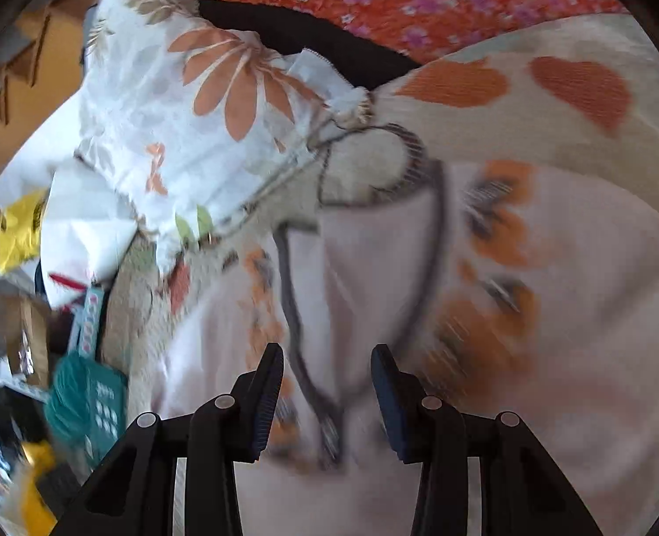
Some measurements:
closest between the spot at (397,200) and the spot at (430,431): spot at (430,431)
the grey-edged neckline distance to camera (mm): 153
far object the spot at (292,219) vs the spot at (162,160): spot at (162,160)
